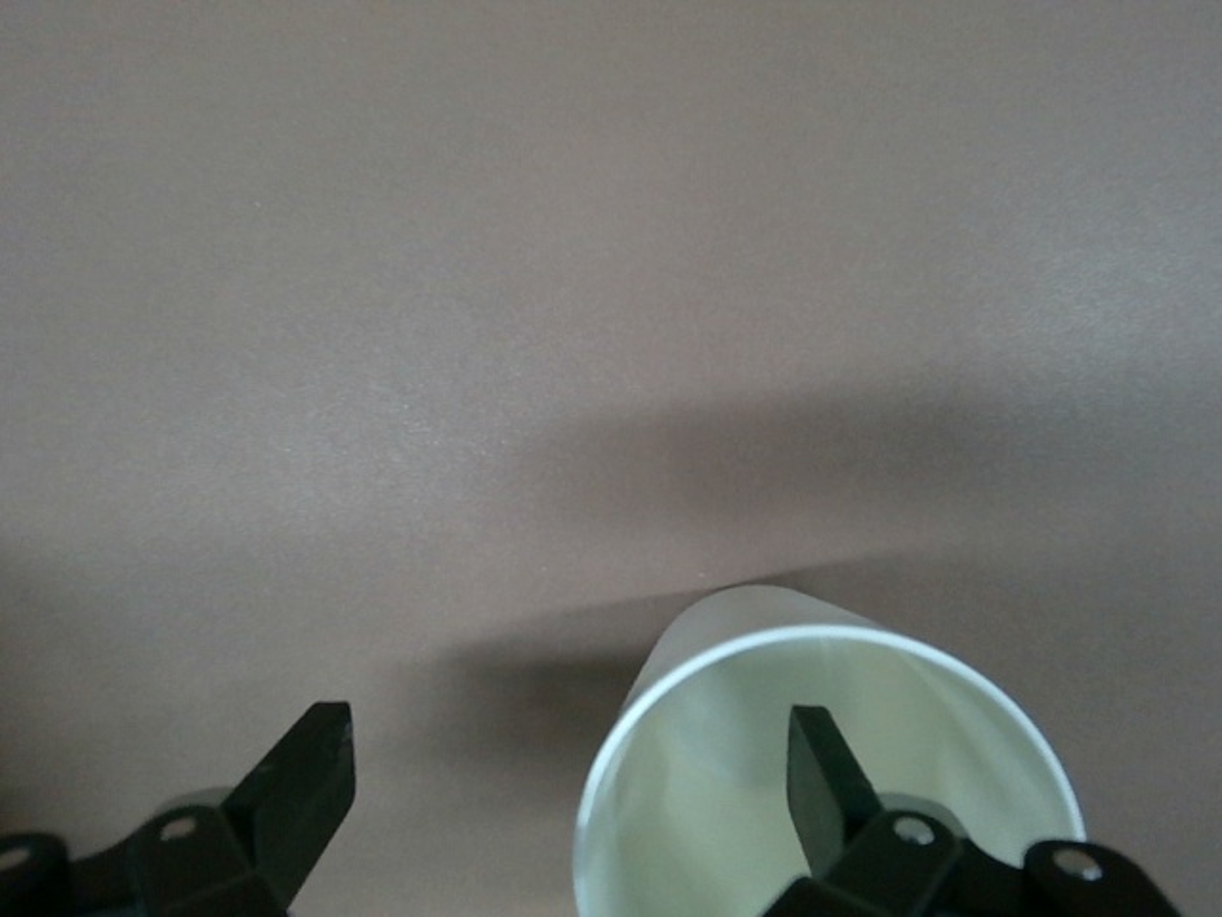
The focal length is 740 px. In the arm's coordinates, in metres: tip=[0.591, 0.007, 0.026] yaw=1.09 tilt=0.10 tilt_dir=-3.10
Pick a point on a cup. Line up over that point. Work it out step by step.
Cup: pixel (684, 830)
Going straight down, the gripper lands at: (584, 701)
Gap right in the image ~ 0.025 m
Gap up in the image ~ -0.025 m
Image right, in the arm's axes = (cos(yaw), sin(yaw)) = (cos(1.09), sin(1.09)) = (0.462, 0.887)
Image up, in the arm's axes = (-sin(yaw), cos(yaw)) = (-0.887, 0.462)
Move = gap right * image right + gap up * image up = 0.025 * (0.462, 0.887) + (-0.025) * (-0.887, 0.462) = (0.034, 0.011) m
Goal = tip + move = (0.591, 0.007) + (0.034, 0.011) = (0.625, 0.018) m
Distance to move = sqrt(0.034**2 + 0.011**2) = 0.036 m
Lined up before the move (within 0.02 m)? 0.036 >= 0.02, so no
